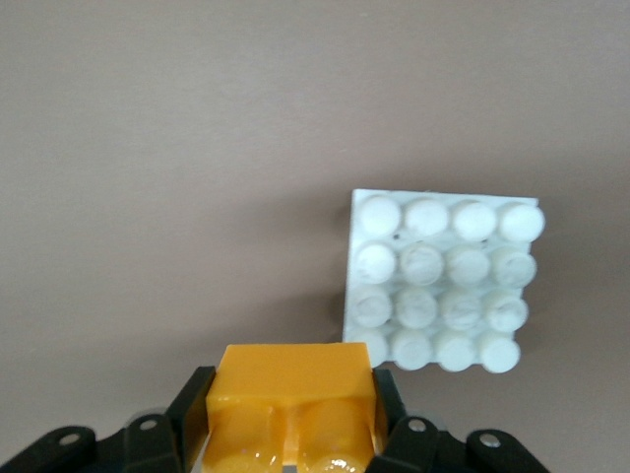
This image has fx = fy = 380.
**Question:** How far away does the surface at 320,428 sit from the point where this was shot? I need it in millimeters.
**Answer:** Somewhere near 123 mm.

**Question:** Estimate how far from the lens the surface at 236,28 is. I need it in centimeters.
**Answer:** Somewhere near 24.0 cm.

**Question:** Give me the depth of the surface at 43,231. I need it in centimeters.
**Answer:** Depth: 26.6 cm.

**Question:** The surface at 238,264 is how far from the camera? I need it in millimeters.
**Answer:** The camera is 274 mm from the surface at 238,264.

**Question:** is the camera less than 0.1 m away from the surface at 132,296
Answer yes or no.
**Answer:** no

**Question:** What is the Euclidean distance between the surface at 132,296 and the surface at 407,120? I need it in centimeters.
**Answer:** My estimate is 23.1 cm.

